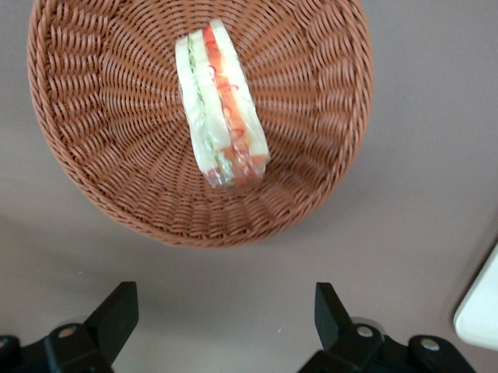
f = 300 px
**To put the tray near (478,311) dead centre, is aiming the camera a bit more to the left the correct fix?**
No.

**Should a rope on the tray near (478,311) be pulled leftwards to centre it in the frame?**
Yes.

